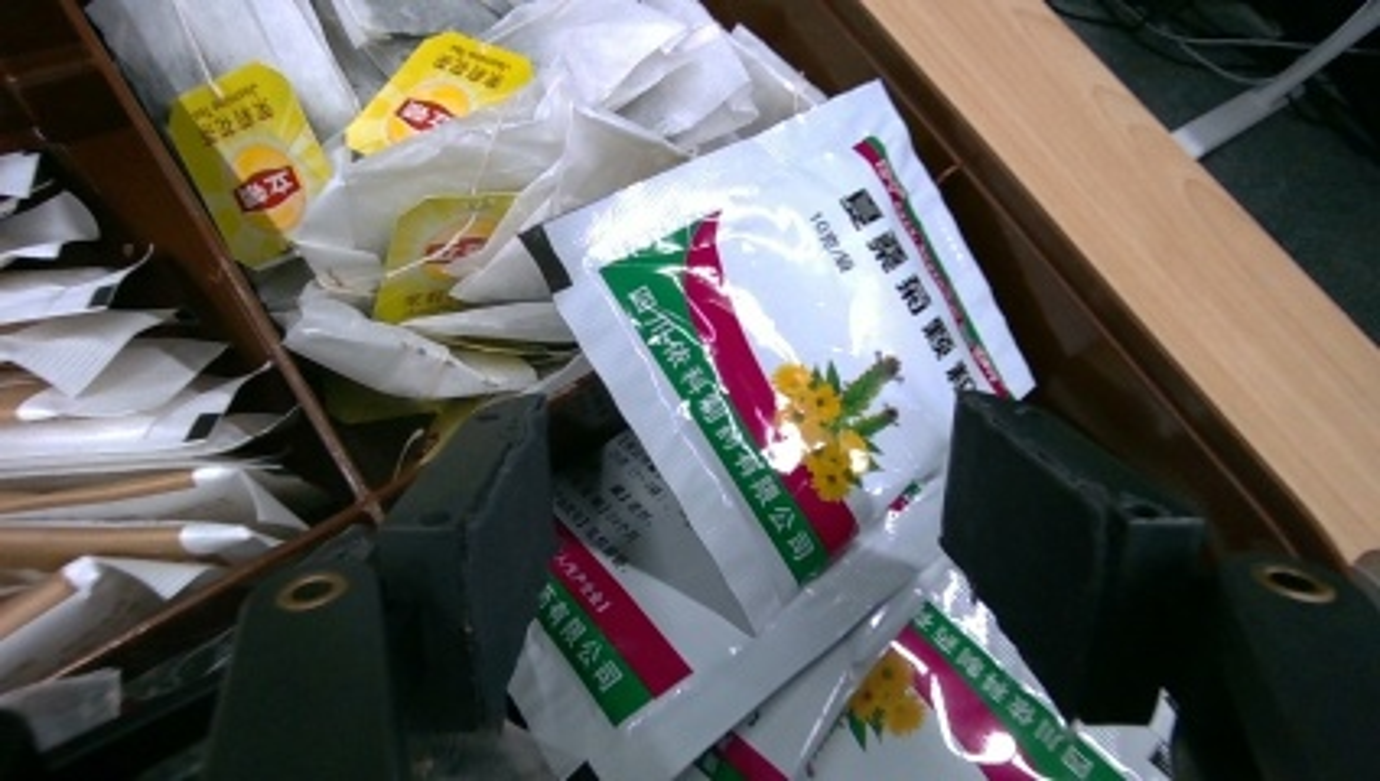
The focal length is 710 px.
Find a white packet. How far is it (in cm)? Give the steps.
Location: (789, 333)
Edges: (700, 157), (883, 505)
Apparent span = √((883 − 700)² + (505 − 157)²) = 393 px
True span ≈ 6.6 cm
Distance = focal length × true span / apparent span = 710 × 6.6 / 393 = 11.9 cm
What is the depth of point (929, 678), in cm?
11.4
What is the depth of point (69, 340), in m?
0.103
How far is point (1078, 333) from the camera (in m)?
0.140
